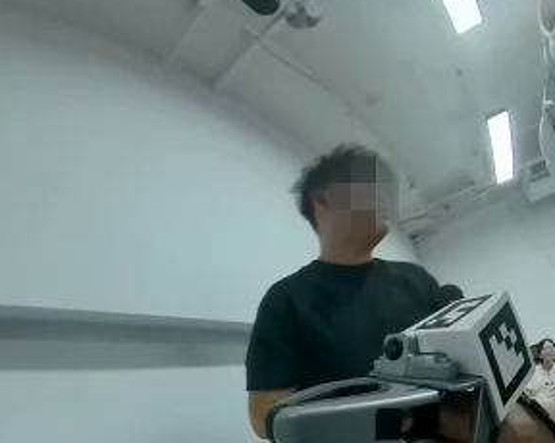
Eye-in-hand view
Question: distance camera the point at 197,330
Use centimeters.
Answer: 107.3 centimeters, roughly.

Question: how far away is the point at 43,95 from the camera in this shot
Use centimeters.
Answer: Estimated at 98.1 centimeters.

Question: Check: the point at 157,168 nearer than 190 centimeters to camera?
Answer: yes

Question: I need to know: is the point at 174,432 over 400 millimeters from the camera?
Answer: yes

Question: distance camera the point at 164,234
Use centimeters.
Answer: I'd estimate 102.9 centimeters.

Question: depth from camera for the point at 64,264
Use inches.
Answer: Maybe 26.9 inches.

